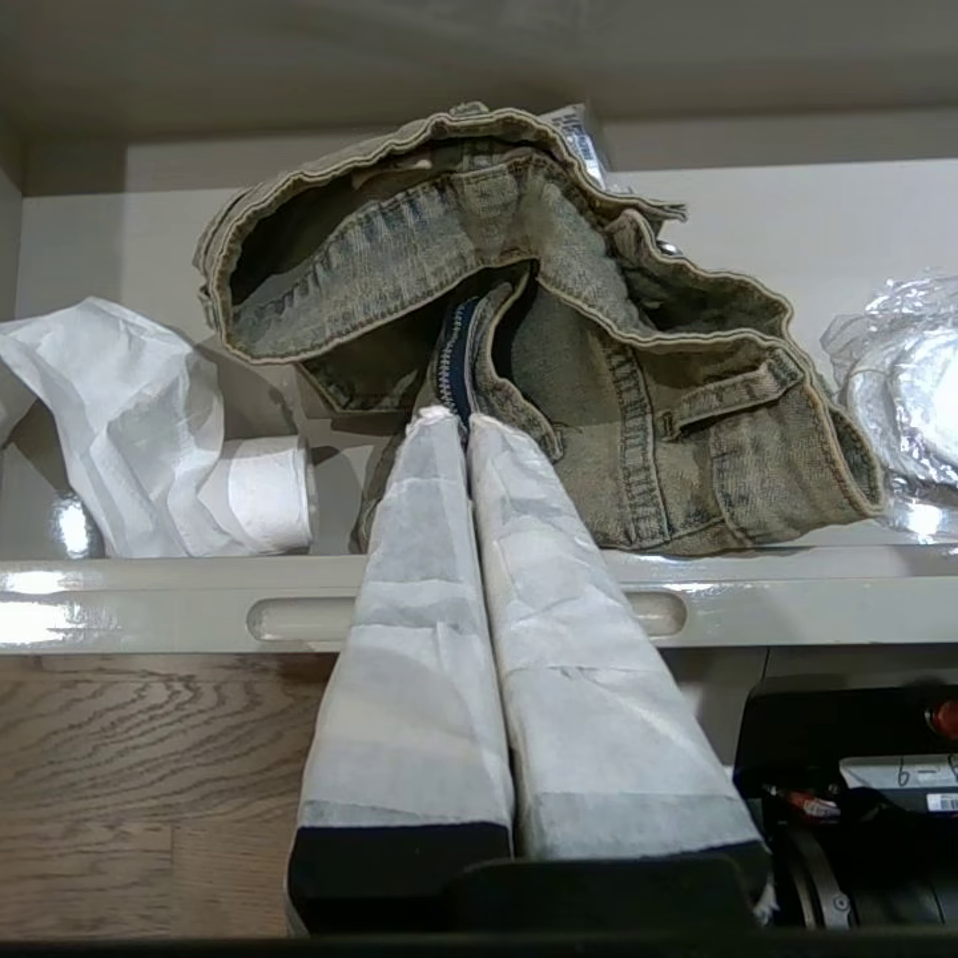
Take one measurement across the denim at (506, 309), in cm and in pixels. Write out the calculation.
True size ≈ 21.7 cm
Endpoints: (288, 174), (848, 523)
Size in pixels = √((848 − 288)² + (523 − 174)²) = 660 px
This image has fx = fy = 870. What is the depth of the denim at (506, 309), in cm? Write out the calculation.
Depth = focal length × true size / size in pixels = 870 × 21.7 / 660 = 28.6 cm
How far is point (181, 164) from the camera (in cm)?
51.2
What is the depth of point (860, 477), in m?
0.269
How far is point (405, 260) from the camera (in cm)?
32.8
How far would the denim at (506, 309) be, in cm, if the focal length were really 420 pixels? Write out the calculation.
Depth = focal length × true size / size in pixels = 420 × 21.7 / 660 = 13.8 cm
